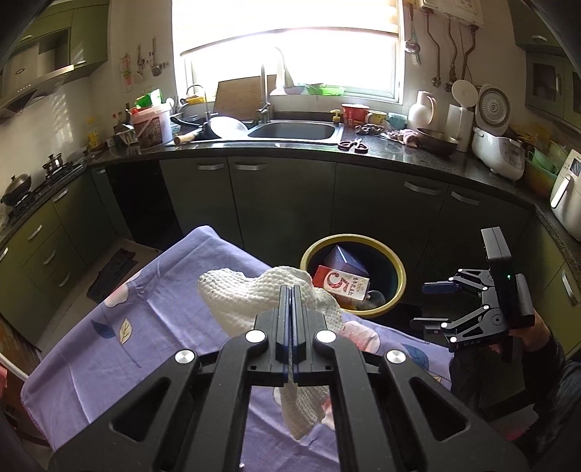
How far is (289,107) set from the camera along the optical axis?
1107mm

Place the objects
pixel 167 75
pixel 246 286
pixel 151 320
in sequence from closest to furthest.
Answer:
pixel 246 286 < pixel 151 320 < pixel 167 75

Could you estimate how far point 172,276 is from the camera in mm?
380

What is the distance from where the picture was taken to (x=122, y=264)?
138.0cm

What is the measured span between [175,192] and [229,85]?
2.431 ft

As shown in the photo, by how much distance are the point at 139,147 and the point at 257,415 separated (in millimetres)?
1312

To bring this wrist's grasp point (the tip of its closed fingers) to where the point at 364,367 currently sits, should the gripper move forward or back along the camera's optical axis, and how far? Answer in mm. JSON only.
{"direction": "back", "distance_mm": 70}

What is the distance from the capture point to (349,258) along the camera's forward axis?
503 millimetres

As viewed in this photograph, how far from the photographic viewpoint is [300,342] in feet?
0.26

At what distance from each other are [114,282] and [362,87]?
207.2cm

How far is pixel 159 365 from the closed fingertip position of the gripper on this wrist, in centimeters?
27.9

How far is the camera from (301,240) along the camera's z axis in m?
0.94

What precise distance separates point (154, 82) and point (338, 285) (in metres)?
1.80

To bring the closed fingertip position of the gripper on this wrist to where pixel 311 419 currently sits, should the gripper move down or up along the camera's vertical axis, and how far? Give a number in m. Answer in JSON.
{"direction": "down", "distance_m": 0.086}

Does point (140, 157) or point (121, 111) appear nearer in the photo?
point (140, 157)

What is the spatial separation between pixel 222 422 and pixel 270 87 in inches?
53.17

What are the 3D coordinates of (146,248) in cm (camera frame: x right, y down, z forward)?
(-112.8, 8.9, 151.3)

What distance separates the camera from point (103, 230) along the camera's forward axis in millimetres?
1327

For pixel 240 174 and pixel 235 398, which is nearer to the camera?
pixel 235 398

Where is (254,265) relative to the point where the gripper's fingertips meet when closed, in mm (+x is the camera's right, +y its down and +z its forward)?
(-62, 17, 275)

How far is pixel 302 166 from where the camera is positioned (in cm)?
73.3

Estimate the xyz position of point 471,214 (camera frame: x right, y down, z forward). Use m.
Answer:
(0.680, -0.088, 0.619)

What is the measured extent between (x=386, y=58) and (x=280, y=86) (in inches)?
25.11

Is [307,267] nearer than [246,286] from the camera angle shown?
No

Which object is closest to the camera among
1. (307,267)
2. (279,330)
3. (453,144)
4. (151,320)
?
(279,330)

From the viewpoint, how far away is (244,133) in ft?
3.02

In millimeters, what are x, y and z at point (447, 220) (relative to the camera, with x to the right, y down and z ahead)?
(591, -64, 674)
